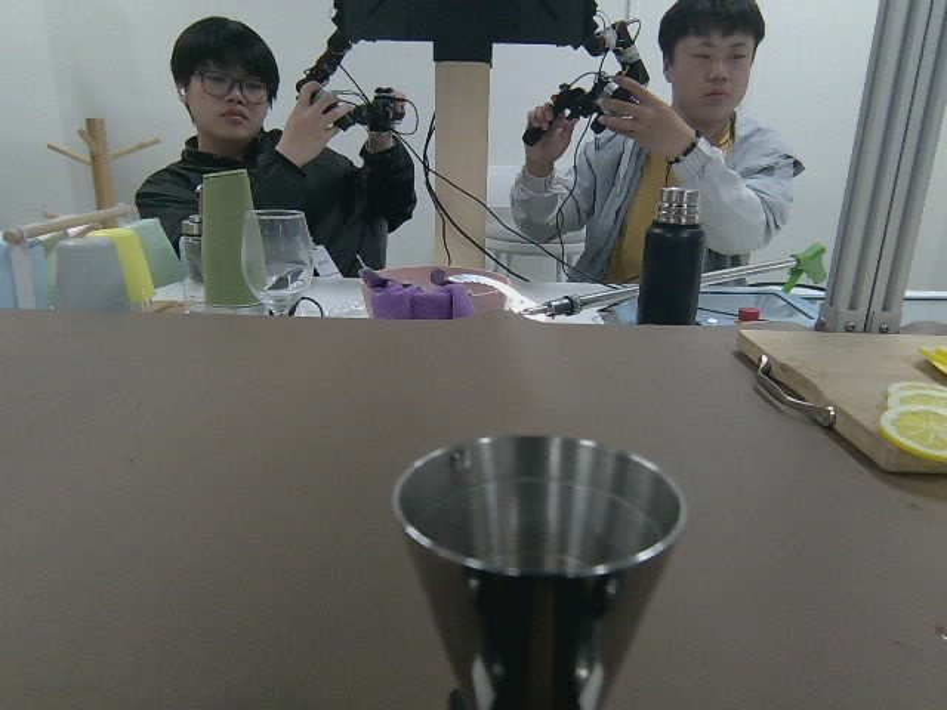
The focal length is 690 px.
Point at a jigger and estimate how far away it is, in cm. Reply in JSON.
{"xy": [543, 536], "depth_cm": 20.5}
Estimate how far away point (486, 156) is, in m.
1.214
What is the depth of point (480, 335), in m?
0.638
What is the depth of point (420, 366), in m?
0.551
